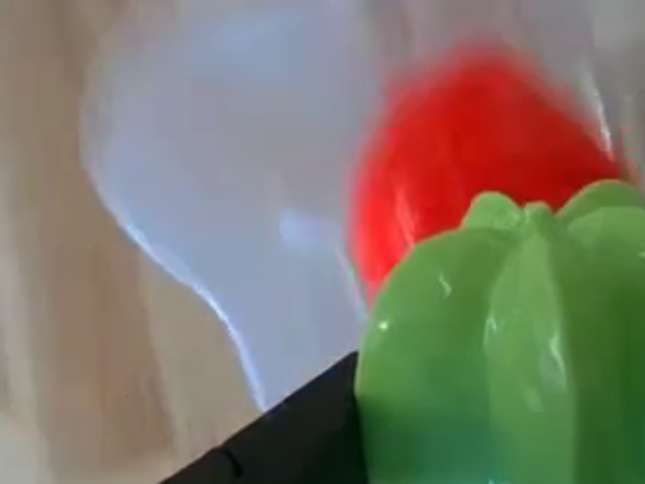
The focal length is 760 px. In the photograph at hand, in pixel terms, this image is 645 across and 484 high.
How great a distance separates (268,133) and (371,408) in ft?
0.441

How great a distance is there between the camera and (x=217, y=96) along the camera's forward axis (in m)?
0.218

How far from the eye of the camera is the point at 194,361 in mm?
216

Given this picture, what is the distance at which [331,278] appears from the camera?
20.4 cm

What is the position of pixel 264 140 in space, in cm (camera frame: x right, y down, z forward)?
(-1.4, -2.7, 21.2)

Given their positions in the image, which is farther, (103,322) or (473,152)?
(103,322)

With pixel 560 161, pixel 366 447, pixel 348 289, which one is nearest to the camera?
pixel 366 447

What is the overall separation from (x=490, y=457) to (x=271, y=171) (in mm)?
141

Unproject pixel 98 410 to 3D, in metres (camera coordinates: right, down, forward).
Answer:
(-0.060, 0.047, 0.226)

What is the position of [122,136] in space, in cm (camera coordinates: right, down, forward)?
(-5.4, -2.9, 22.7)

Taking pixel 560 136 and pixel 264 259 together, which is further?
pixel 264 259

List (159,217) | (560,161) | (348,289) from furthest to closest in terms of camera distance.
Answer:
1. (159,217)
2. (348,289)
3. (560,161)

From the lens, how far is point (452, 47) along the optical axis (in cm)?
19.5

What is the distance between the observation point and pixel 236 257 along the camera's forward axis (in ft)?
0.700

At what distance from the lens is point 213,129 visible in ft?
0.715

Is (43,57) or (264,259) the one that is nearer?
(264,259)

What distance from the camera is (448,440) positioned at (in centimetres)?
8.2

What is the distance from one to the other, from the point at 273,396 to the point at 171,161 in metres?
0.070

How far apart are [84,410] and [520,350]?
176 millimetres

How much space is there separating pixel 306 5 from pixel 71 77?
0.071m

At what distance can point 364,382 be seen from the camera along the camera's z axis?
89 mm

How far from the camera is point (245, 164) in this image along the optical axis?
0.702 feet
